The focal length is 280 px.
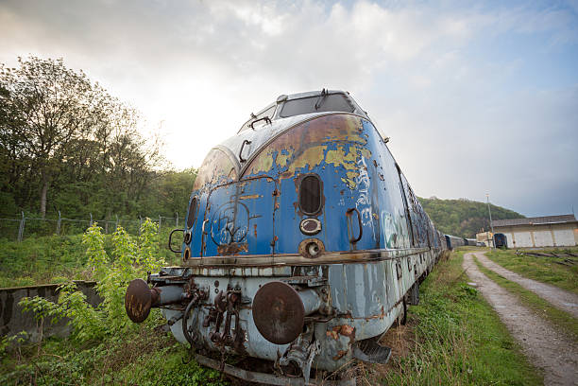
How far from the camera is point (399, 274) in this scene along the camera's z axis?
2955 millimetres

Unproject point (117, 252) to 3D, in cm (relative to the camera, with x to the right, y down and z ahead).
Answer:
(-311, 107, 501)

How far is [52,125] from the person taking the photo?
693 inches

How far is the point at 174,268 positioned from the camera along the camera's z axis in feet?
11.0

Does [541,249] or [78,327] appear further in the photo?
[541,249]

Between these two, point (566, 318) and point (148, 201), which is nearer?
point (566, 318)

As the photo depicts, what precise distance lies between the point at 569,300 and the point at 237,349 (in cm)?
924

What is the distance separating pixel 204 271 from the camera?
2.85 metres

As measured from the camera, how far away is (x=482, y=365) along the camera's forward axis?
3.31 metres

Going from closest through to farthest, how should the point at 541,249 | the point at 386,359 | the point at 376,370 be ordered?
the point at 386,359, the point at 376,370, the point at 541,249

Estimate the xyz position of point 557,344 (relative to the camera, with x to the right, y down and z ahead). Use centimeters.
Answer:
(416, 235, 427)

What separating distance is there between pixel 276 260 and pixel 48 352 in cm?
437

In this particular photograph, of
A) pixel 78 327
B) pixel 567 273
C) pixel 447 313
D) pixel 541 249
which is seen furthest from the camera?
pixel 541 249

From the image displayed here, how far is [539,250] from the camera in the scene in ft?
98.9

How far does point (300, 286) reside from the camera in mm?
2219

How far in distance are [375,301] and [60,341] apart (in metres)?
5.58

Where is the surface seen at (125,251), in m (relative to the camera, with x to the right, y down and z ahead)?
(-3.02, 1.07, 5.09)

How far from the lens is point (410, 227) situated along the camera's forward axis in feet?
14.5

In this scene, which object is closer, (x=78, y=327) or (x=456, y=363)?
(x=456, y=363)

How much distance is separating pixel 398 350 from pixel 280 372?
2047 millimetres

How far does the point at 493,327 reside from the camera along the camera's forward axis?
16.7 feet

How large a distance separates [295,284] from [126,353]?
335cm

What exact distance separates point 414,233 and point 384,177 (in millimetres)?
2105
